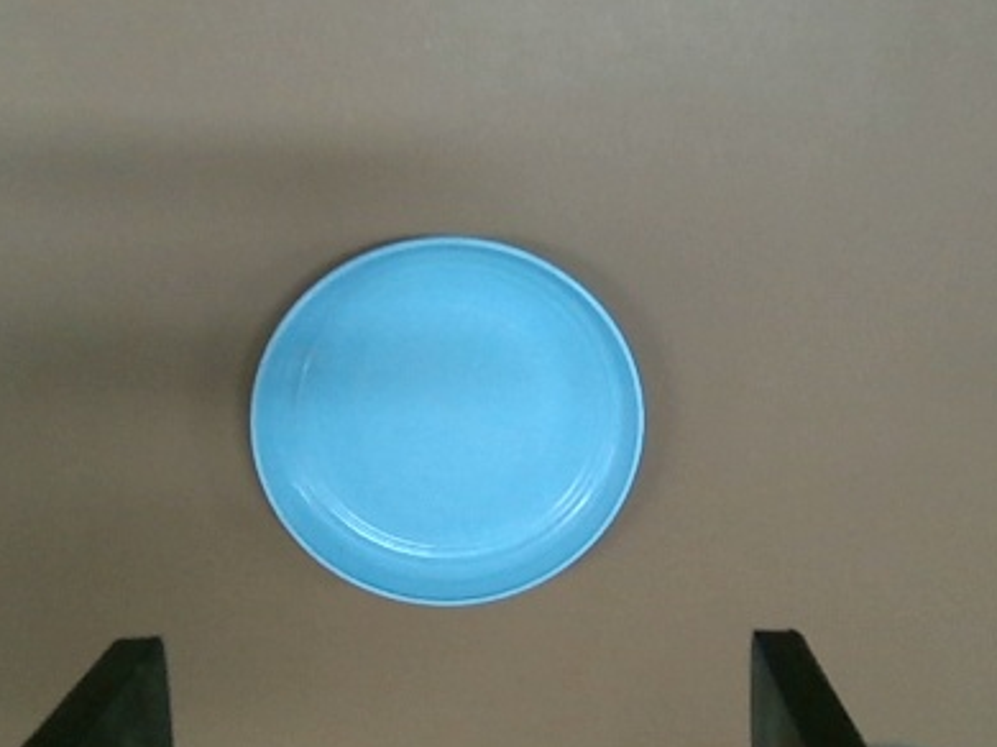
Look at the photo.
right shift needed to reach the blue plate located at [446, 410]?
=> no
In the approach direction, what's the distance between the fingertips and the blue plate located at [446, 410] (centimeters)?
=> 35.5cm
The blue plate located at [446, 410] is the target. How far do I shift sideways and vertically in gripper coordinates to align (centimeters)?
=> left by 2.9cm, then down by 4.7cm
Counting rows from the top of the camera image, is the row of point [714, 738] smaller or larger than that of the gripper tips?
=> larger
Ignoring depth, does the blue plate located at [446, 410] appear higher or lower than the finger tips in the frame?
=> higher
